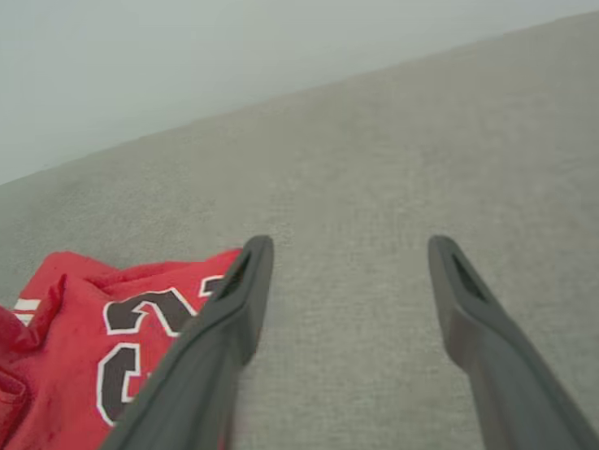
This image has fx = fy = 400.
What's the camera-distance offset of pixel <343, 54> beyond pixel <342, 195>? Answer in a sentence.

Along the depth axis, pixel <343, 54> lies beyond pixel <342, 195> by 0.293 meters.

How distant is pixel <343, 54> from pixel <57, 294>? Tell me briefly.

The Euclidean distance from pixel <57, 294> to pixel <343, 54> measures 0.483 meters.

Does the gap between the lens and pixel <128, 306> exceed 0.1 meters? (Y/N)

Y

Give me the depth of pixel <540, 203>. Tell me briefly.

Measured from the camera, pixel <540, 203> is 0.231 meters away.

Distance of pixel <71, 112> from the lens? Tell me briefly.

Pixel <71, 112> appears at a camera distance of 0.738 meters.

